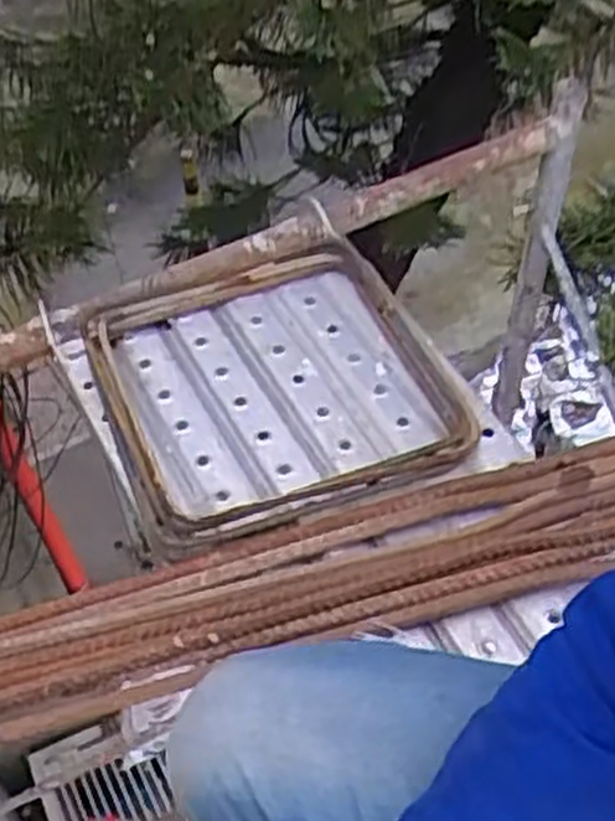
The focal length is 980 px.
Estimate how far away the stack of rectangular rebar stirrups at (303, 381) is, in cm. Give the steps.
Opposite edges: (121, 458), (441, 358)
Physical span ≈ 35.5 cm
Span in pixels = √((441 - 121)² + (458 - 358)²) = 335 px
Depth = focal length · physical span / span in pixels = 980 · 35.5 / 335 = 103.9 cm
